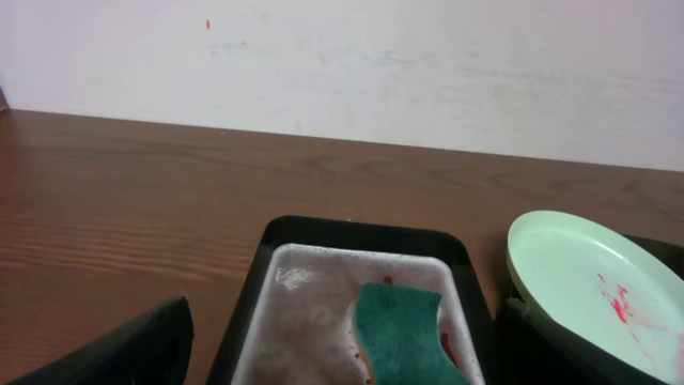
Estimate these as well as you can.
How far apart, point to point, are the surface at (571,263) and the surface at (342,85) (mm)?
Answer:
About 401 millimeters
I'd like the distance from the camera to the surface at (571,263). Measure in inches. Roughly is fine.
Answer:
About 14 inches
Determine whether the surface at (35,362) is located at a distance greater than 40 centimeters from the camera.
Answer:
Nope
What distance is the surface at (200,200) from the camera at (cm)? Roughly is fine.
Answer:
About 42 centimeters
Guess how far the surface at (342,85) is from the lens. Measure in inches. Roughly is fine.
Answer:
About 22 inches
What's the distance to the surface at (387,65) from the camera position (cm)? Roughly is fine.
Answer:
About 55 centimeters
